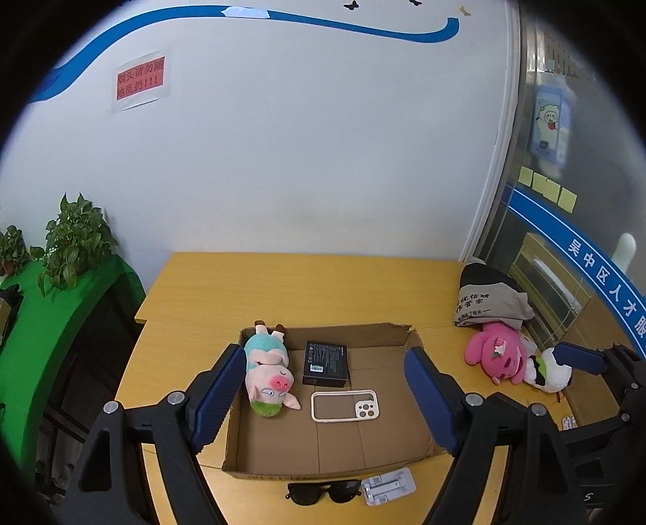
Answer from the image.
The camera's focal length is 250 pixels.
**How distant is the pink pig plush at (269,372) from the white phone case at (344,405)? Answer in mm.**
Approx. 192 millimetres.

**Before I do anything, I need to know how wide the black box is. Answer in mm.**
Approx. 103 millimetres.

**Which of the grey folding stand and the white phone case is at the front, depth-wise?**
The grey folding stand.

